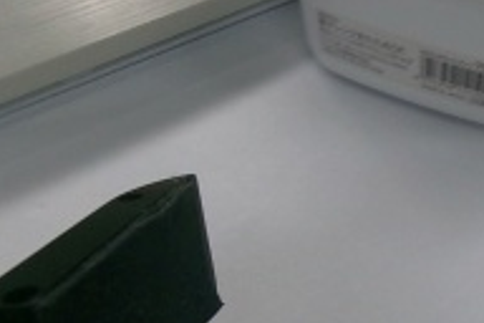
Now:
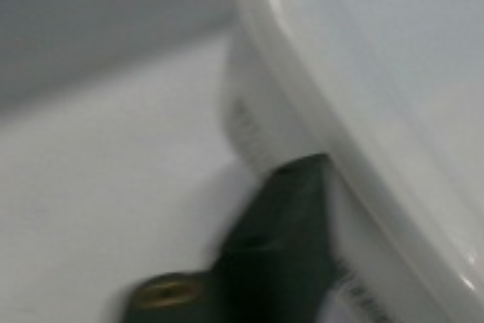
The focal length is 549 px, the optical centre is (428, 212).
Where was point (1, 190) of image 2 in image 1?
[313, 106]
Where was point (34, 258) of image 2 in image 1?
[338, 144]
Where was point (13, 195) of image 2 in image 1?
[321, 109]
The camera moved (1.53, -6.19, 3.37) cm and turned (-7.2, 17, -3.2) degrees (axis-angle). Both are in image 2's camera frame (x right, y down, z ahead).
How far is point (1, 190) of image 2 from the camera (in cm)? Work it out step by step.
Match in image 1: (313, 106)
Lens distortion: too large to triangulate
Estimated depth ≈ 14.3 cm
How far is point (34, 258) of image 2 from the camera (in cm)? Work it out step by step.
Match in image 1: (338, 144)
Lens distortion: too large to triangulate
Estimated depth ≈ 13.7 cm
